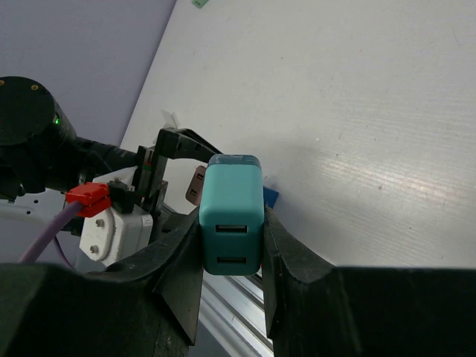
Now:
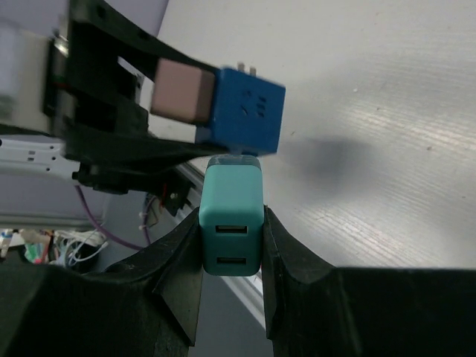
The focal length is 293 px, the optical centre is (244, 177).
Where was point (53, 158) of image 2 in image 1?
[36, 201]
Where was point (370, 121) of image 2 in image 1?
[331, 165]
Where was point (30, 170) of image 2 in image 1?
[7, 214]
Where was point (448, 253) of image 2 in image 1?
hidden
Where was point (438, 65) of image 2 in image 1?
[381, 119]
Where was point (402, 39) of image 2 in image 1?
[353, 99]
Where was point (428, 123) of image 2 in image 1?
[377, 166]
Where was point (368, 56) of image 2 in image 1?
[327, 112]
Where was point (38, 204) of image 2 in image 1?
[6, 253]
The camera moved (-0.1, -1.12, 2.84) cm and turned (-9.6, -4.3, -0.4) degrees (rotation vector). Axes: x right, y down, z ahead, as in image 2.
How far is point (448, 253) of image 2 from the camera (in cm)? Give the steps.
Same point in image 1: hidden, so can't triangulate
Depth by eye ≈ 21.3 cm
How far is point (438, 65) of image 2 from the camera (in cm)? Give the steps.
Same point in image 1: (381, 119)
Lens distortion: small
Corrected for the turn = (381, 119) rotated by (9.6, 4.3, 0.4) degrees = (417, 63)
Disparity in x = 417 - 438 = -21 px
Pixels from centre = 417 - 244 = 173 px
Depth = (focal length · move right - pixels from centre · move ahead) / disparity = (293 · (-0.1) - 173 · 2.84) / (-21) = (-29.3 - 491.32) / (-21) = -520.62 / (-21) = 24.8 cm
